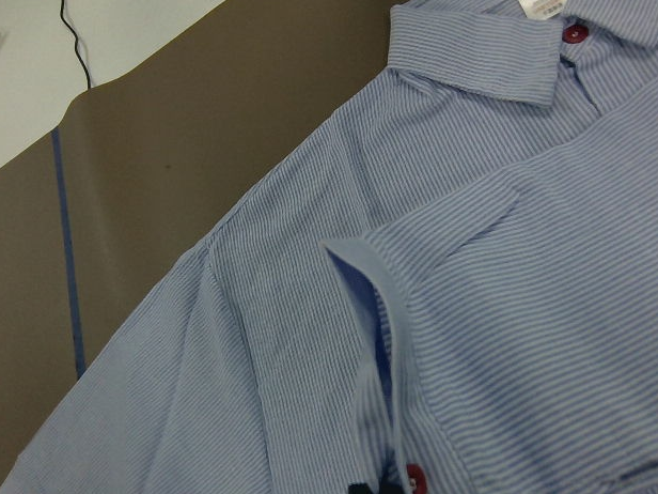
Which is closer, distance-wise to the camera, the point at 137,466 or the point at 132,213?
the point at 137,466

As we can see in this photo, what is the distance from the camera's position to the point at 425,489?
0.695 ft

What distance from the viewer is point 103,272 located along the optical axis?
40.1 centimetres

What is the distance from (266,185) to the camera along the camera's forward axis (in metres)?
0.343

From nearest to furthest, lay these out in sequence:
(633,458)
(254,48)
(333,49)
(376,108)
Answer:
(633,458)
(376,108)
(333,49)
(254,48)

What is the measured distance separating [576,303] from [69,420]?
36.1 cm

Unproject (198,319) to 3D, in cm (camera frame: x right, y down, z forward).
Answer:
(-9.1, 5.0, 34.6)

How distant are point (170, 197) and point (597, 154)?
0.295 m

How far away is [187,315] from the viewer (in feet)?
1.152

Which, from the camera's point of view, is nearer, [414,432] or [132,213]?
[414,432]

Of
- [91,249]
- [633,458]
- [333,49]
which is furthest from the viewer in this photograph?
[91,249]

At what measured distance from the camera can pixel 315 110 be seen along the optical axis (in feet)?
1.126

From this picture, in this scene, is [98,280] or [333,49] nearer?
[333,49]

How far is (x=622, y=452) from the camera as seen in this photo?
21.3cm

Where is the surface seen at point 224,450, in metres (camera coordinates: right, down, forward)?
(-0.066, 0.128, 0.312)

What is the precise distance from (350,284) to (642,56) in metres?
0.193

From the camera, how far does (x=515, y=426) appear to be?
0.230 meters

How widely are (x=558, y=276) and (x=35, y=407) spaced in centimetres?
40.1

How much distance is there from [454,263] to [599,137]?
9.8 cm

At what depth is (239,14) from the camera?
1.305ft

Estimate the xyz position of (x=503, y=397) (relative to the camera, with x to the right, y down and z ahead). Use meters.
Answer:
(0.083, 0.072, 0.235)

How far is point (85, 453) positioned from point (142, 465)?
5.7cm

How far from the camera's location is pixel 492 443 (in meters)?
0.228
